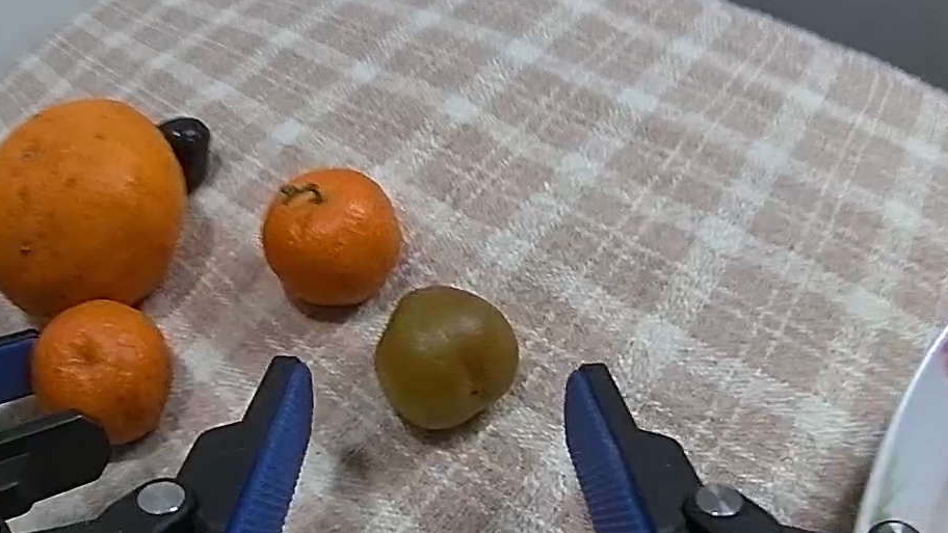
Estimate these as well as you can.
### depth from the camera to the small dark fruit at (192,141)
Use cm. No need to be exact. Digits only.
21

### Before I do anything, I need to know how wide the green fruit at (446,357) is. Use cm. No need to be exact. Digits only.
3

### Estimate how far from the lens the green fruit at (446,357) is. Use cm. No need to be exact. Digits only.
14

